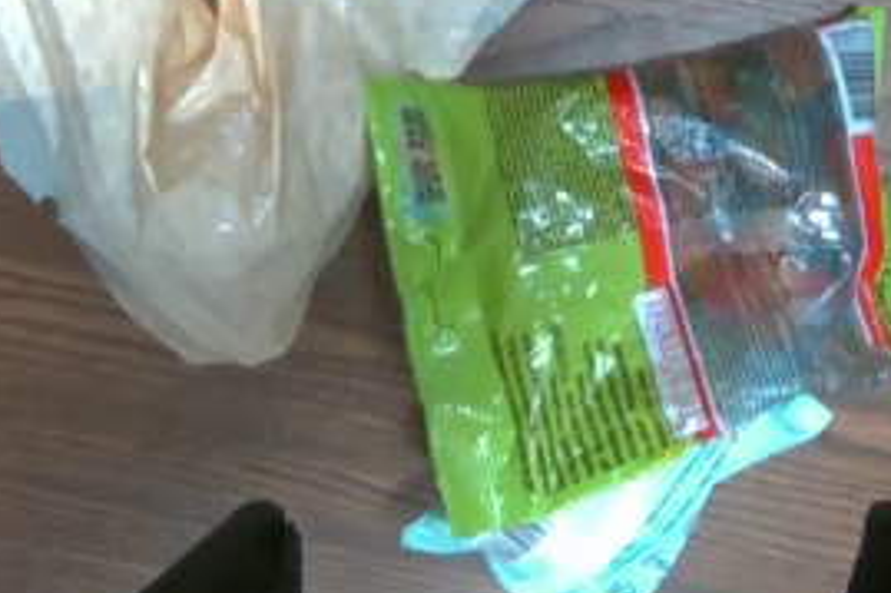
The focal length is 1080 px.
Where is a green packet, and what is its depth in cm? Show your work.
Position in the image: (664, 276)
Edges: (404, 314), (886, 193)
Apparent size = sqrt((886 - 404)**2 + (314 - 193)**2) = 497 px
Real size ~ 16.0 cm
Distance from the camera = focal length * real size / apparent size = 1080 * 16.0 / 497 = 34.8 cm
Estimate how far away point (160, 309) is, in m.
0.340
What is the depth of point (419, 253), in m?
0.335
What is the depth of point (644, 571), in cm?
34.4
